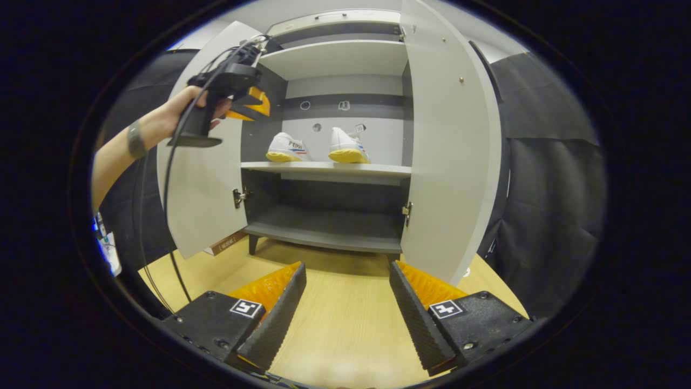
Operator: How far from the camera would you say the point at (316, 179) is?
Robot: Close to 70.0 centimeters.
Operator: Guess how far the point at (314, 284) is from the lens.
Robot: Roughly 46.0 centimeters from the viewpoint.
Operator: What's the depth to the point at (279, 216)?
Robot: It's 61.1 centimeters away.
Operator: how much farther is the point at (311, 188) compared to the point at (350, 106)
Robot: The point at (311, 188) is 16.1 centimeters farther back.
